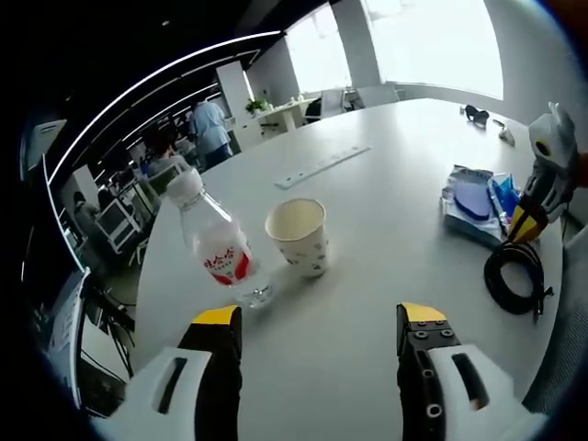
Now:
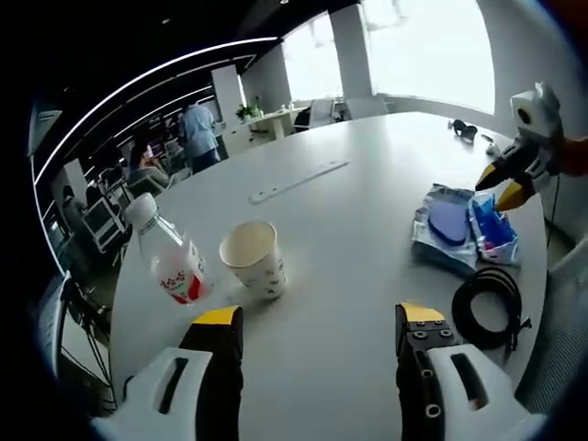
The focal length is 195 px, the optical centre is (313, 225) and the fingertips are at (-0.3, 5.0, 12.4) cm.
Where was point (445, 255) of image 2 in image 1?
[473, 227]
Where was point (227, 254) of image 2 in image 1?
[274, 230]
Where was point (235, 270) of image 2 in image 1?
[284, 245]
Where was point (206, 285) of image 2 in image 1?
[253, 263]
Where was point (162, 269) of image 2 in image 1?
[206, 249]
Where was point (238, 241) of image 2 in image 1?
[285, 216]
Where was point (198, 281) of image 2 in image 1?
[247, 259]
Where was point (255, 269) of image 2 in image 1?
[305, 243]
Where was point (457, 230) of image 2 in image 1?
[481, 206]
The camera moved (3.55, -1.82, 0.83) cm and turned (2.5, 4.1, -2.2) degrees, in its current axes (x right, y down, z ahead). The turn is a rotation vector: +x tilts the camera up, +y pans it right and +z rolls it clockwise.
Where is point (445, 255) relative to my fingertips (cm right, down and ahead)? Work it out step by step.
In image 1: (473, 227)
Lens distortion: too large to triangulate
Estimated depth ≈ 20.9 cm
Right of the camera ≈ 17.2 cm
Down from the camera ≈ 3.8 cm
Offset = (right, down, depth) − fingertips = (17.2, 3.8, 20.9) − (-0.3, 5.0, 12.4) = (17.5, -1.2, 8.5) cm
Would closing now pinch that exact spot? no
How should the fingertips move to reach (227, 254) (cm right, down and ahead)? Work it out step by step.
In image 1: (274, 230)
Lens distortion: too large to triangulate
Estimated depth ≈ 20.5 cm
Right of the camera ≈ -9.8 cm
Down from the camera ≈ 3.3 cm
Offset = (right, down, depth) − fingertips = (-9.8, 3.3, 20.5) − (-0.3, 5.0, 12.4) = (-9.5, -1.7, 8.1) cm
Would closing now pinch that exact spot? no
